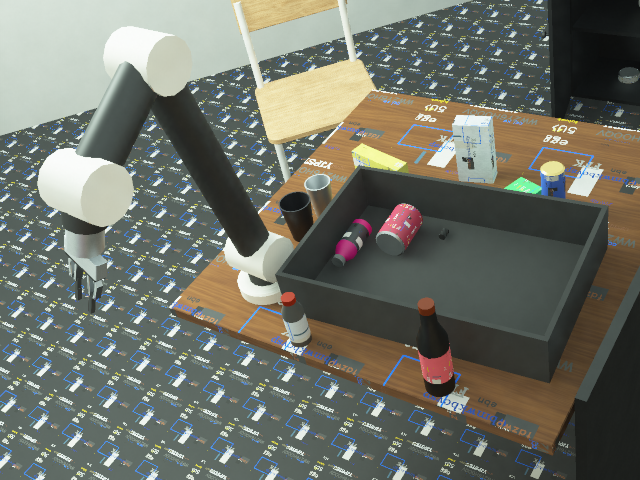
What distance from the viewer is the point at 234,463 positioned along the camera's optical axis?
8.518 ft

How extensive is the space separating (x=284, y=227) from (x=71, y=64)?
8.515 ft

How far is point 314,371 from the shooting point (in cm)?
280.7

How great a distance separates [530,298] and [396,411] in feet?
3.067

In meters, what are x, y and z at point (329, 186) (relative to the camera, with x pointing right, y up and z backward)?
(0.023, 0.131, -2.088)

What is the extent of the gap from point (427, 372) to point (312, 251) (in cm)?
45.3

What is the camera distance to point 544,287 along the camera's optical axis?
181.6 cm

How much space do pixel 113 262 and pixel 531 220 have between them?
2.037 m

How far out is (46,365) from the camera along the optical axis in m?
3.090

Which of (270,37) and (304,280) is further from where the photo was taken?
(270,37)

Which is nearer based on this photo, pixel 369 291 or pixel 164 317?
pixel 369 291

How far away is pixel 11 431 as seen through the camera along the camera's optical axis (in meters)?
2.883

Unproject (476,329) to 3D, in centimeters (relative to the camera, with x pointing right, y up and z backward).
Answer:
(30.0, -17.1, -163.2)

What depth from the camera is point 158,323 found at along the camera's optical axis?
3136 millimetres

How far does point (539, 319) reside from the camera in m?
1.752

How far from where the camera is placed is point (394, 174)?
2.029 m

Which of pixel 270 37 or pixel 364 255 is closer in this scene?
pixel 364 255
